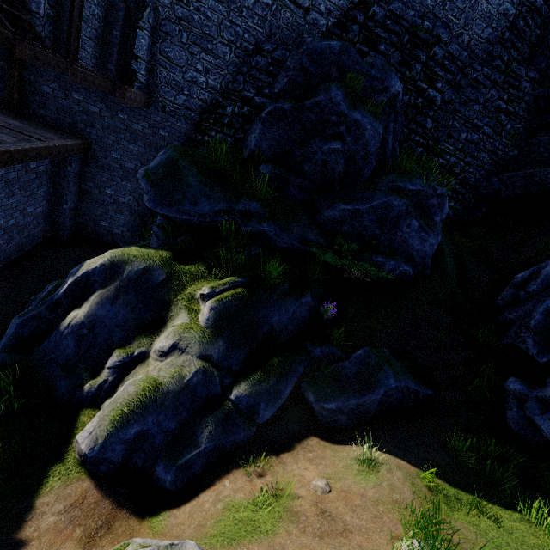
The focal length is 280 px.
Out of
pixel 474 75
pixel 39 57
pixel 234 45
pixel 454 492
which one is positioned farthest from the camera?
pixel 474 75

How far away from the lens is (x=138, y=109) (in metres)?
10.4

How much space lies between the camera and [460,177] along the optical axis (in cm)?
1297

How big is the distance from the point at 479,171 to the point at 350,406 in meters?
13.2

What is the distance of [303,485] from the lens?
199 inches

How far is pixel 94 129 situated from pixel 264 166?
713 cm

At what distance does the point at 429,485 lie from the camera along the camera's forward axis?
17.4ft

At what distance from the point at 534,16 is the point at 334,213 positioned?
12.5 meters

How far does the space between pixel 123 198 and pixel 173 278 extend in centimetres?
755

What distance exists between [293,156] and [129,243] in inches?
339

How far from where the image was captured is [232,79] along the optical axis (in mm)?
10570

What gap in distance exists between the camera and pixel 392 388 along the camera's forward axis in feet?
22.5

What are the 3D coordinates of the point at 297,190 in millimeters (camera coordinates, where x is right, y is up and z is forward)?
(728, 2708, 8797)

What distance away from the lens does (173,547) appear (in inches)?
106

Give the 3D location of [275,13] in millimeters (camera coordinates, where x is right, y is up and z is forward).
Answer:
(15, 9426, 9906)

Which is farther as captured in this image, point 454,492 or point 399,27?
point 399,27

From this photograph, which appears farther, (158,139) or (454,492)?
(158,139)

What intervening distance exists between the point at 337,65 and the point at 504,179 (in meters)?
9.83

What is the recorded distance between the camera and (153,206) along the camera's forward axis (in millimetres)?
7426

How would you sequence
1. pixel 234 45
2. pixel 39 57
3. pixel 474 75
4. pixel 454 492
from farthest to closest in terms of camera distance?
pixel 474 75 > pixel 234 45 > pixel 39 57 > pixel 454 492

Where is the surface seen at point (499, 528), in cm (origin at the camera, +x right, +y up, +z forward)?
(378, -426, 462)

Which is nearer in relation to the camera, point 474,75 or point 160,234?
point 160,234

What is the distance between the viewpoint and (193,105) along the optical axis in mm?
10766
